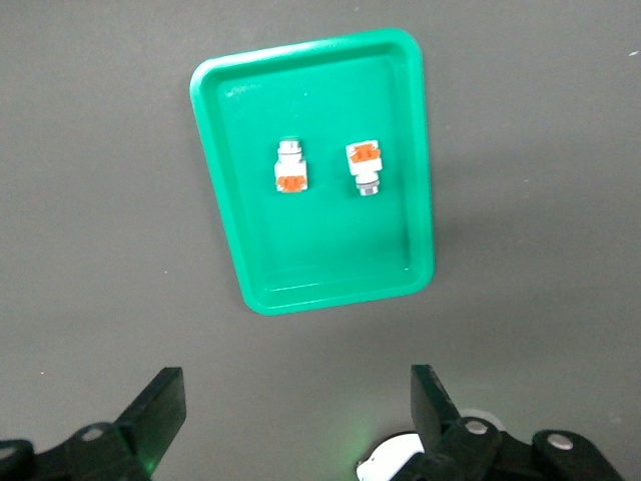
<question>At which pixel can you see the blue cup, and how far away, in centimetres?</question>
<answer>I can't see the blue cup here.</answer>
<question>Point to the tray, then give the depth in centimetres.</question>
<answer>(309, 296), 54.5 centimetres</answer>
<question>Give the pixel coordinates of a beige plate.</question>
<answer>I don't see a beige plate.</answer>
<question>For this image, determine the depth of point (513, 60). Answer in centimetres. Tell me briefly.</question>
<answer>Its depth is about 45.8 centimetres.</answer>
